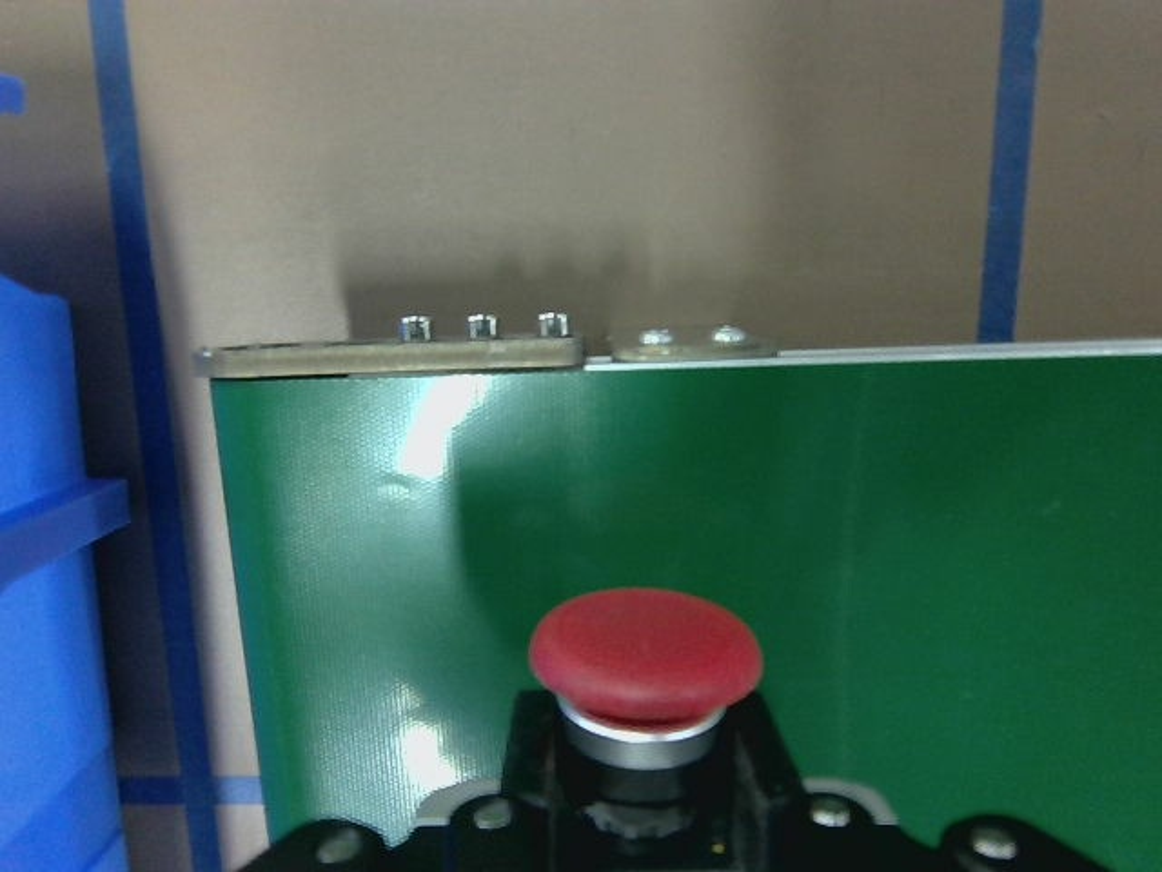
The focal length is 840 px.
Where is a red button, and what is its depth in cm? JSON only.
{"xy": [643, 658], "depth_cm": 14.1}
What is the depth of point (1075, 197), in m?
0.226
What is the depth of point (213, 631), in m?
0.260
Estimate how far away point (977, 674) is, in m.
0.182
